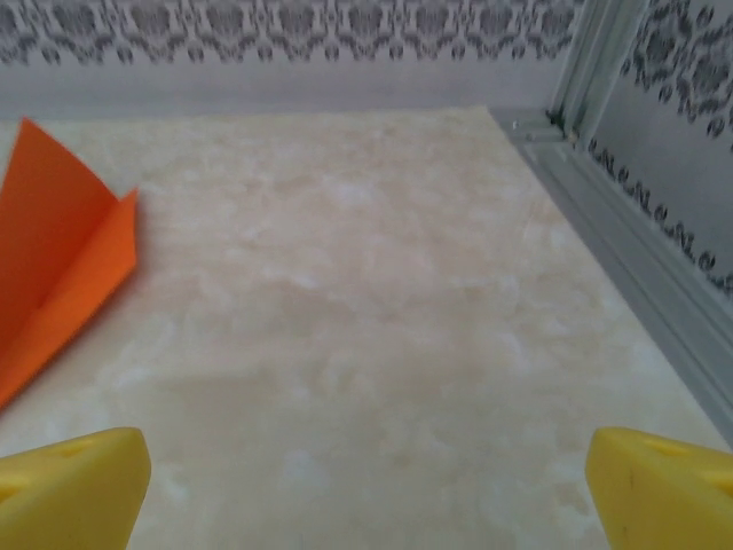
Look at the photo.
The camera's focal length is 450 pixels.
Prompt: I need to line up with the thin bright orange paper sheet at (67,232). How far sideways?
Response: Left by 17.0 centimeters

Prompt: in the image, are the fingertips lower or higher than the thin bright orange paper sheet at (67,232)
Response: Lower

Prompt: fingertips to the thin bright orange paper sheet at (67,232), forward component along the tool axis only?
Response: Approx. 17.2 centimeters

